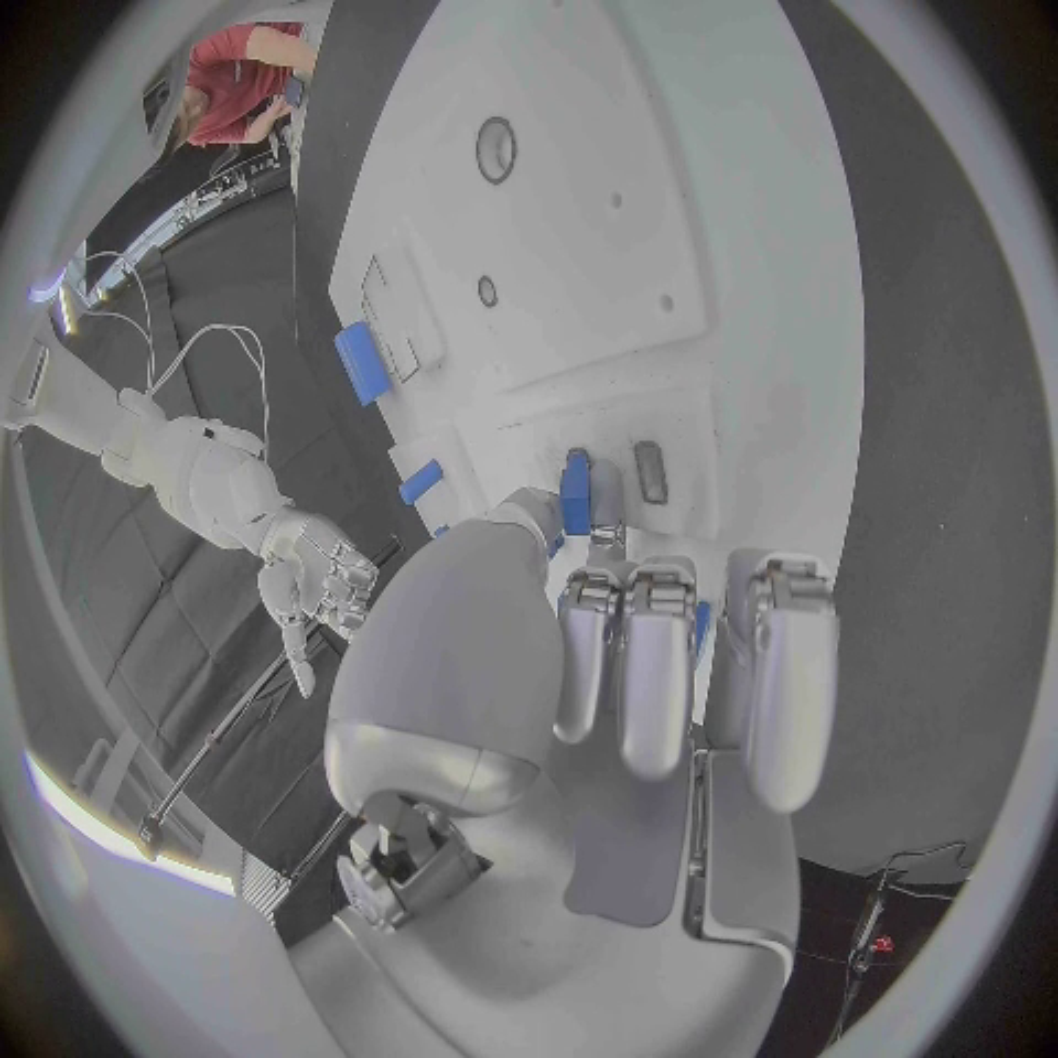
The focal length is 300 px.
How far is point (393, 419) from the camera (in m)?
0.285
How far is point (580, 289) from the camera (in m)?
0.093
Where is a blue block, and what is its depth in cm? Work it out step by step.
Pixel: (362, 362)
Opposite edges: (348, 328), (377, 395)
Span in pixels = sqrt((377 - 348)^2 + (395 - 328)^2) = 73 px
True span: about 5.4 cm
Depth = focal length * true span / span in pixels = 300 * 5.4 / 73 = 22.2 cm
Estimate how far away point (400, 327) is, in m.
0.156
